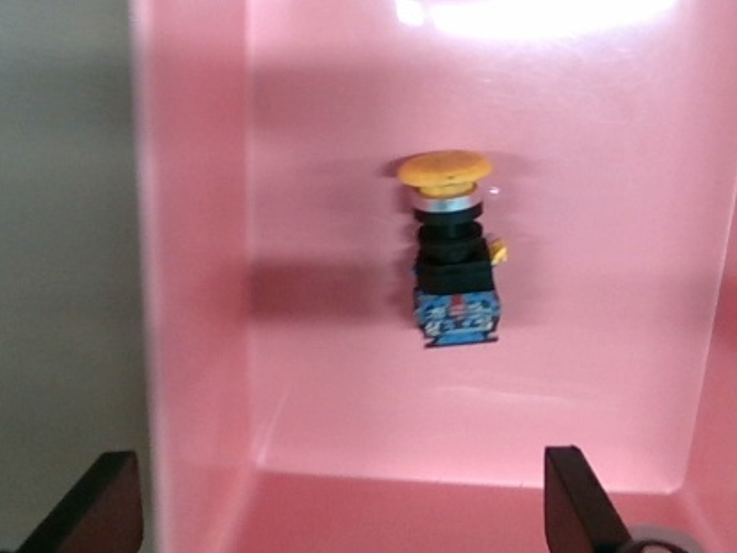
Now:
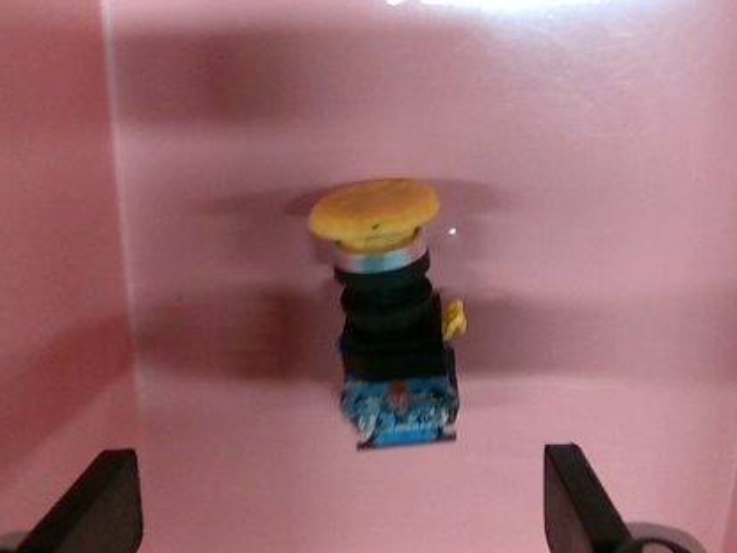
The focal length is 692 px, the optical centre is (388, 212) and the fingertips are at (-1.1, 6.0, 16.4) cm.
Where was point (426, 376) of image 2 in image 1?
[478, 291]
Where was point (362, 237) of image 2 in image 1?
[440, 185]
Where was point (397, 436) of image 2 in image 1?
[455, 338]
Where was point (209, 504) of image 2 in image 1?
[299, 402]
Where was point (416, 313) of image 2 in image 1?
[472, 244]
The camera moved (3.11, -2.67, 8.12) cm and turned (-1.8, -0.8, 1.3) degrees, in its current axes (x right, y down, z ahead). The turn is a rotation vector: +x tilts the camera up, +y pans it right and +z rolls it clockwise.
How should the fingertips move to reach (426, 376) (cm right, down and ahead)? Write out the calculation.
In image 1: (478, 291)
Lens distortion: small
Without the rotation = (478, 291) rotated by (1.8, 0.8, -1.3) degrees = (489, 267)
Parallax in y = 267 - 376 = -109 px
Pixels from centre = 267 - 212 = 55 px
Depth = (focal length * move down - pixels from centre * move ahead) / parallax = (692 * (-2.67) - 55 * 8.12) / (-109) = (-1847.64 - 446.6) / (-109) = -2294.24 / (-109) = 21.0 cm
Right of the camera = (x - centre x) * depth / focal length = (426 - 388) * 21.0 / 692 = 1.2 cm
Down from the camera = (y - centre y) * depth / focal length = (376 - 212) * 21.0 / 692 = 5.0 cm
Offset = (right, down, depth) - fingertips = (1.2, 5.0, 21.0) - (-1.1, 6.0, 16.4) = (2.3, -1.0, 4.6) cm
Between the fingers? no
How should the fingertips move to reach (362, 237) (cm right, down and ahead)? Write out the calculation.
In image 1: (440, 185)
Lens distortion: small
Without the rotation = (440, 185) rotated by (1.8, 0.8, -1.3) degrees = (449, 162)
Parallax in x = 449 - 362 = 87 px
Pixels from centre = 449 - 388 = 61 px
Depth = (focal length * move right - pixels from centre * move ahead) / parallax = (692 * 3.11 - 61 * 8.12) / 87 = (2152.12 - 495.32) / 87 = 1656.8 / 87 = 19.0 cm
Right of the camera = (x - centre x) * depth / focal length = (362 - 388) * 19.0 / 692 = -0.7 cm
Down from the camera = (y - centre y) * depth / focal length = (237 - 212) * 19.0 / 692 = 0.7 cm
Offset = (right, down, depth) - fingertips = (-0.7, 0.7, 19.0) - (-1.1, 6.0, 16.4) = (0.4, -5.3, 2.6) cm
Between the fingers? no
